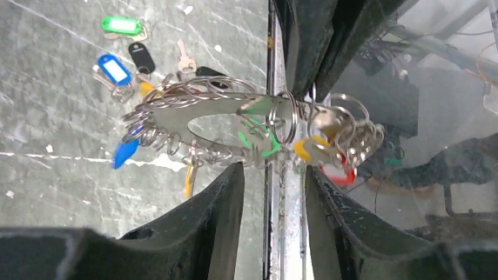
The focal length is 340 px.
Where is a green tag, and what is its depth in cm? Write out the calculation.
Pixel: (113, 24)
Edge pixels: (101, 23), (141, 28)
Apparent size = sqrt((141 - 101)^2 + (28 - 23)^2) = 40 px
Actual size: about 5.1 cm
Depth = focal length * actual size / apparent size = 340 * 5.1 / 40 = 43.3 cm
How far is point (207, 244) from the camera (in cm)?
8.8
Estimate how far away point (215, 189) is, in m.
0.112
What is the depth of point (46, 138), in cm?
38.6
